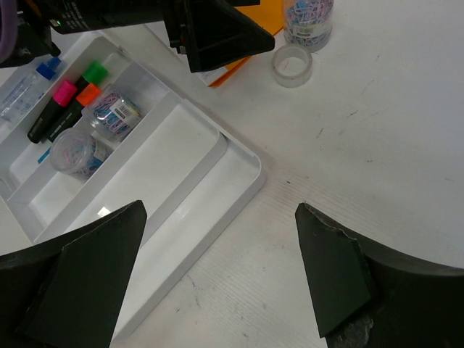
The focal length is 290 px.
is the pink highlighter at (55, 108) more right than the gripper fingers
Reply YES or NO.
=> NO
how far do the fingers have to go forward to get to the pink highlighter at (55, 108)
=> 0.256 m
